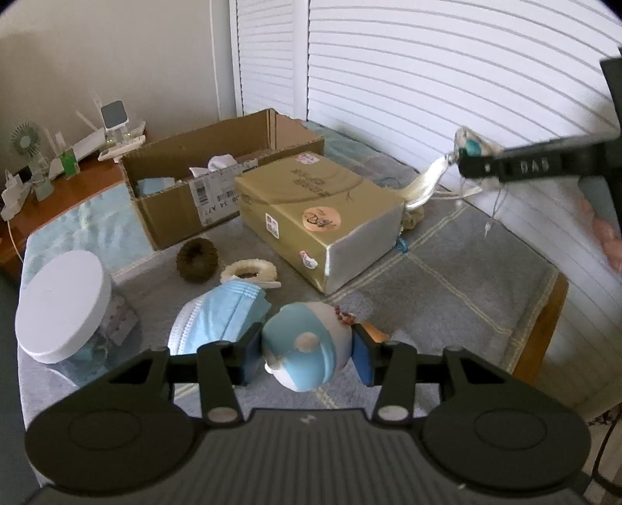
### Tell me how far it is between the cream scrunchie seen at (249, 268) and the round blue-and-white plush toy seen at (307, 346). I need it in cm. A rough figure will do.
14 centimetres

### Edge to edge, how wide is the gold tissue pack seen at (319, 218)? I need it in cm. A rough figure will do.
14 centimetres

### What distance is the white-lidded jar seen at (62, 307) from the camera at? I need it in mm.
147 millimetres

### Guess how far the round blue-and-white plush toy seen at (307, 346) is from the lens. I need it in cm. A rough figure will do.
12 centimetres

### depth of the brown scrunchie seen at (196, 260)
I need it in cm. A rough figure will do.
26 centimetres

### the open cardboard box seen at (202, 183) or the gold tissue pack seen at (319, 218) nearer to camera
the gold tissue pack

